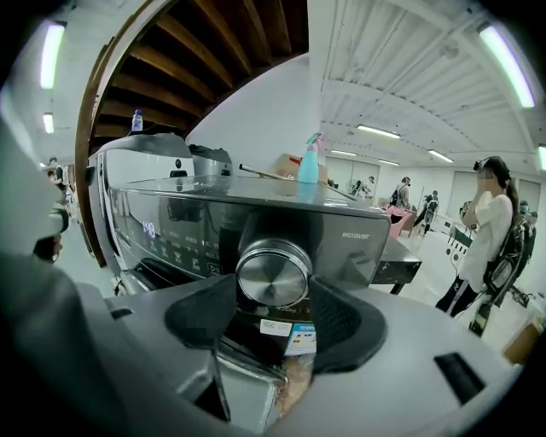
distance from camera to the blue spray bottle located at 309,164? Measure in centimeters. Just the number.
46.8

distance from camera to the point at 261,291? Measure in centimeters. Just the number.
9.5

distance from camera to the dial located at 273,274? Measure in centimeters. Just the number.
9.1

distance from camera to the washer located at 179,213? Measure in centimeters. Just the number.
11.5

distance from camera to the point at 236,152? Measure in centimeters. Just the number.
150.8

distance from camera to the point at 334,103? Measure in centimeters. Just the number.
216.4

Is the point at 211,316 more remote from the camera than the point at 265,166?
No.

